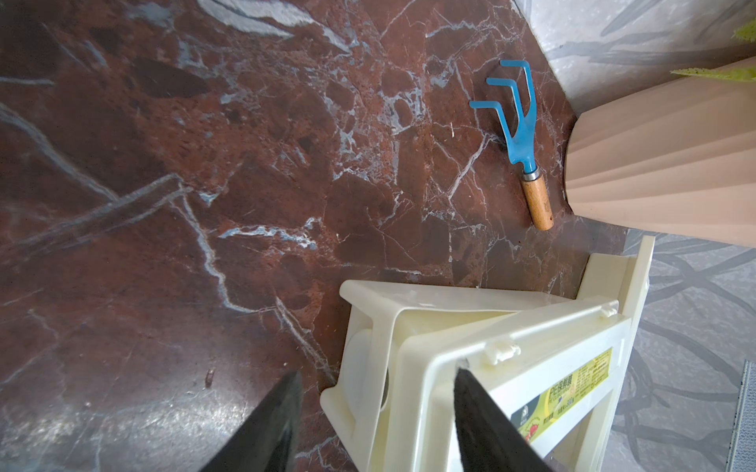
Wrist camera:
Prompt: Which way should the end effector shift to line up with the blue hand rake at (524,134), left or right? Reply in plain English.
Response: Right, judging by the image.

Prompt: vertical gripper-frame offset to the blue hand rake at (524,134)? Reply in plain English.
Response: Nudge it 0.052 meters up.

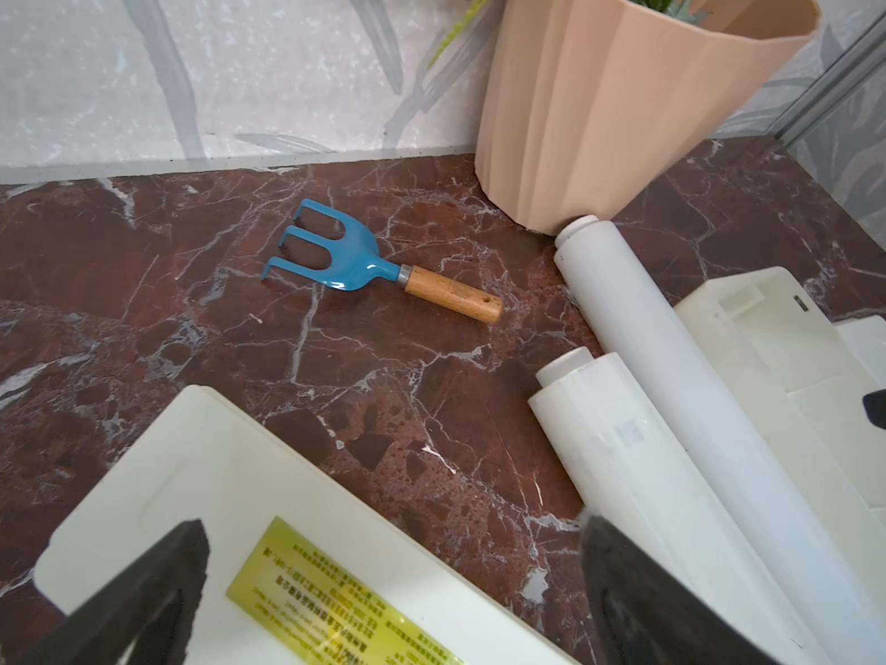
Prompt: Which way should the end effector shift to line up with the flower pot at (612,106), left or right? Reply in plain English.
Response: Right, judging by the image.

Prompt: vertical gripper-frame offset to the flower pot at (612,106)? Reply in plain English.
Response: Nudge it 0.096 meters up.

